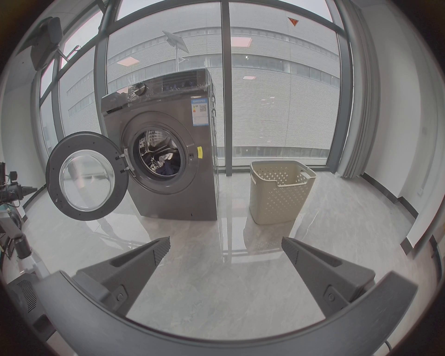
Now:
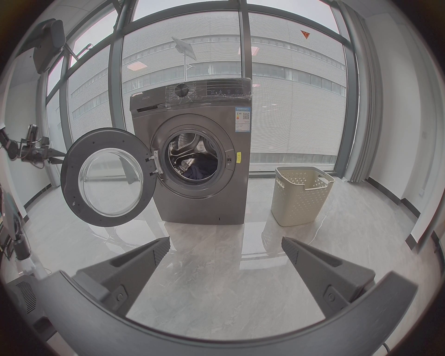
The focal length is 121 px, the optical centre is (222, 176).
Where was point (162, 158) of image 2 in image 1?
[131, 156]
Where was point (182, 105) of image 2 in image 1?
[142, 103]
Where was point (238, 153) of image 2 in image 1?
[199, 148]
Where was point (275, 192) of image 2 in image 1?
[251, 188]
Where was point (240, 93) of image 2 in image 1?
[194, 85]
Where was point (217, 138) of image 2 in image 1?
[177, 134]
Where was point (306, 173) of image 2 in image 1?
[288, 168]
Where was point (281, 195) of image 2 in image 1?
[255, 192]
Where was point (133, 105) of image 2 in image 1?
[103, 107]
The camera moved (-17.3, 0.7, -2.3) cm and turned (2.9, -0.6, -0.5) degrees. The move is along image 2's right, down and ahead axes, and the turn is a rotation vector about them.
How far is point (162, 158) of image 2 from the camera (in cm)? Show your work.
Match in image 1: (131, 156)
Lens distortion: too large to triangulate
Estimated depth ≈ 58.9 cm
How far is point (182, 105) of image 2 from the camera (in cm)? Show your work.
Match in image 1: (142, 103)
Lens distortion: too large to triangulate
Estimated depth ≈ 46.3 cm
